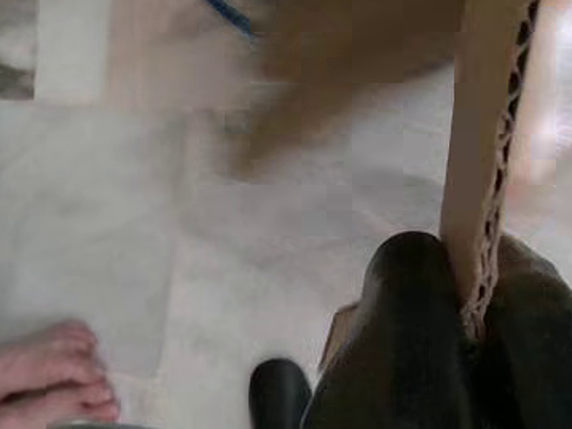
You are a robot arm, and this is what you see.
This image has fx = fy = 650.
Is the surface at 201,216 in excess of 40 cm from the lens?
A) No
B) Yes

B

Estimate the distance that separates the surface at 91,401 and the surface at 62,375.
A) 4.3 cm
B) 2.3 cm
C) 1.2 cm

A

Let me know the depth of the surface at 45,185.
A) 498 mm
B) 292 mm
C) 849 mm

C

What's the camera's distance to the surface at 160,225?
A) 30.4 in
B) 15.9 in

A

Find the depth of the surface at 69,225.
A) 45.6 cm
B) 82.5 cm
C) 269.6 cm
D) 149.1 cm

B

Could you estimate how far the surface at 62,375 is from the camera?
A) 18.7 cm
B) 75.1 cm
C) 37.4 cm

B

